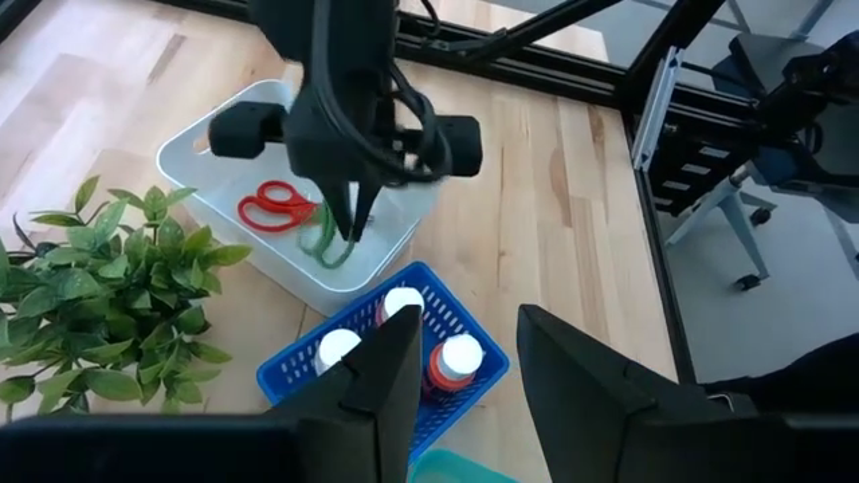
| width (the bottle at x=454, y=362) | 3.3 cm |
| front-most of the blue basket at x=285, y=373, the small red-handled scissors at x=297, y=207 | the blue basket |
| farther one between the bottle at x=454, y=362 and the white bin at x=224, y=179 | the white bin |
| true width of the small red-handled scissors at x=297, y=207 | 5.9 cm |
